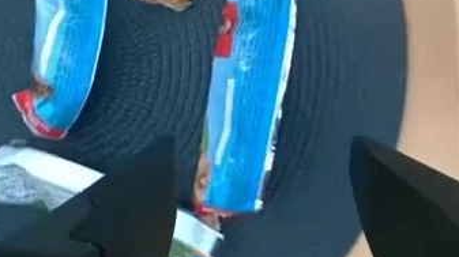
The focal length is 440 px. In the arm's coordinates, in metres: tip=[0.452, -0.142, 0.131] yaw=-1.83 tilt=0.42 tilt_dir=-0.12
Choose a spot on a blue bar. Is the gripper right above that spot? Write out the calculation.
Blue bar: at (244, 87)
Where the gripper would land: (255, 143)
Error right in the picture ≈ -0.005 m
Error up in the picture ≈ 0.028 m
Picture right, in the arm's axes = (cos(yaw), sin(yaw)) = (cos(-1.83), sin(-1.83)) = (-0.256, -0.967)
Picture up, in the arm's axes = (-sin(yaw), cos(yaw)) = (0.967, -0.256)
Move = error right × picture right + error up × picture up = -0.005 × (-0.256, -0.967) + 0.028 × (0.967, -0.256) = (0.028, -0.002) m
Goal = tip + move = (0.452, -0.142) + (0.028, -0.002) = (0.480, -0.144) m
Length of the move = √(0.028² + (-0.002)²) = 0.028 m
Lined up (within 0.02 m)? 0.028 ≥ 0.02, so no
